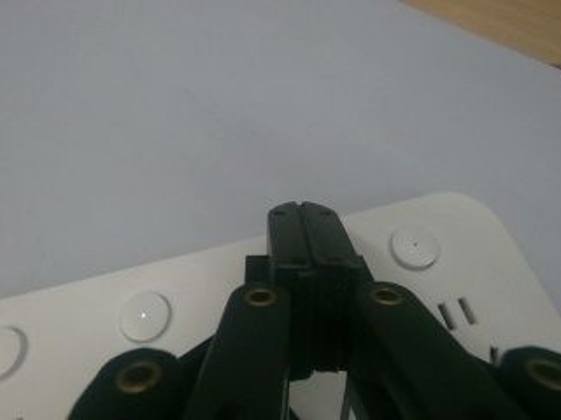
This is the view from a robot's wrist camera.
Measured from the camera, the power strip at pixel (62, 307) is 0.110 m away.
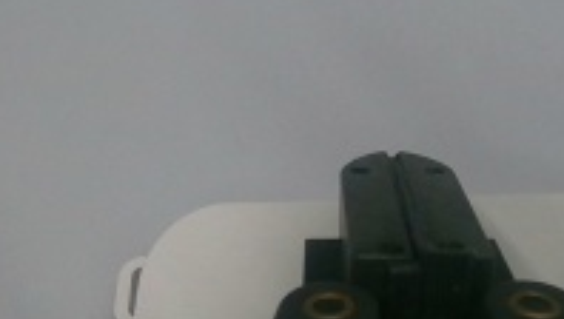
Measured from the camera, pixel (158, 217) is 0.155 m away.
